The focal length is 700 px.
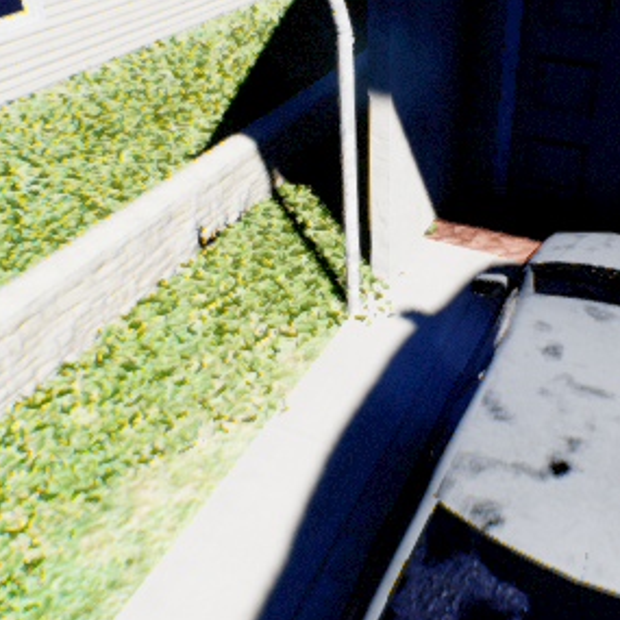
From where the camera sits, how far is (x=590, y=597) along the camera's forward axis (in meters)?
2.68

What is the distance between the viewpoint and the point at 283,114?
806cm

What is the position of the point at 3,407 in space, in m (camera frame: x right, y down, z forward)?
(-2.25, 0.67, 5.82)

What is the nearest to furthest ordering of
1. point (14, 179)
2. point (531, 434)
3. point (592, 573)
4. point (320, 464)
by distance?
point (592, 573)
point (531, 434)
point (320, 464)
point (14, 179)

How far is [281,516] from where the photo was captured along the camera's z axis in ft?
16.1

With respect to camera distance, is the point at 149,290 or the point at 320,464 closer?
the point at 320,464

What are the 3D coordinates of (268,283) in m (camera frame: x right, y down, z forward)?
(-0.36, -0.28, 6.83)

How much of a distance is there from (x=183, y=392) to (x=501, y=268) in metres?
3.18

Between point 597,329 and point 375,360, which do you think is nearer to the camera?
point 597,329

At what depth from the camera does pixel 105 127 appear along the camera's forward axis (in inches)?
387

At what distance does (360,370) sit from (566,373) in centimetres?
259

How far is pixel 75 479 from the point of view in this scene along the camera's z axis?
17.3ft

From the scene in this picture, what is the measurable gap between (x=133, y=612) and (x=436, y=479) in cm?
228

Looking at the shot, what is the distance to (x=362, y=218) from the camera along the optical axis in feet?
25.1

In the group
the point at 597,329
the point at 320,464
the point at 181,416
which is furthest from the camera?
the point at 181,416

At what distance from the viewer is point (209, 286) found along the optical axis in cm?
683

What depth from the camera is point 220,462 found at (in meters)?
5.32

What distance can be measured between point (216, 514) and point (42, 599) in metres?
1.05

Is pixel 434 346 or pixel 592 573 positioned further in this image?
pixel 434 346

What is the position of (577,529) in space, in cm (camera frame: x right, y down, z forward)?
(108, 86, 282)

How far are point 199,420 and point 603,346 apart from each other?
3.20 metres

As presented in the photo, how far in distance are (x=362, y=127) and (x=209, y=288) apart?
3882 millimetres

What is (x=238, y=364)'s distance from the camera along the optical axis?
6.08m
